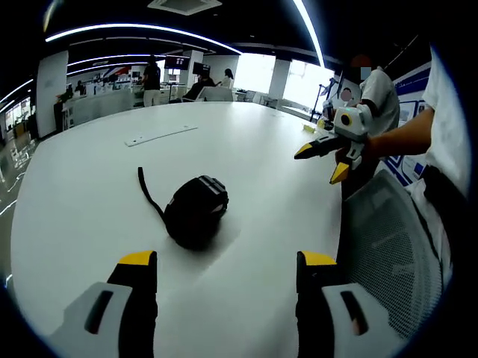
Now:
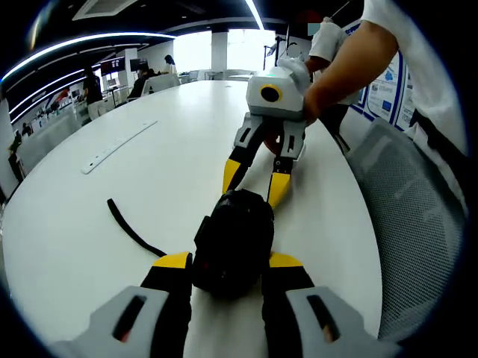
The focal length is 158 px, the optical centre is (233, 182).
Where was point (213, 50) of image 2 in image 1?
[274, 76]
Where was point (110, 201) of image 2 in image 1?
[140, 168]
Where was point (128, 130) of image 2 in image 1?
[173, 126]
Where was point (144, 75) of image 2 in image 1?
[203, 81]
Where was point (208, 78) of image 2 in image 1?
[263, 103]
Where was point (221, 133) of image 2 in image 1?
[242, 152]
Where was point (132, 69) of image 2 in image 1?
[194, 72]
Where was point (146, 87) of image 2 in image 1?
[202, 93]
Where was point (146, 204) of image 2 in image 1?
[165, 179]
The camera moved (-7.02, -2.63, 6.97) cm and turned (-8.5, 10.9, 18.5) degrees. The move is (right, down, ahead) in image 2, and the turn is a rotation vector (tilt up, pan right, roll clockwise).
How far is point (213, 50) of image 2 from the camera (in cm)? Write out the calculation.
Same point in image 1: (274, 76)
Lens distortion: too large to triangulate
Estimated depth ≈ 424.0 cm
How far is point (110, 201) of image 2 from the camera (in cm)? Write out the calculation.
Same point in image 1: (140, 168)
Lens distortion: too large to triangulate
Estimated depth ≈ 19.0 cm
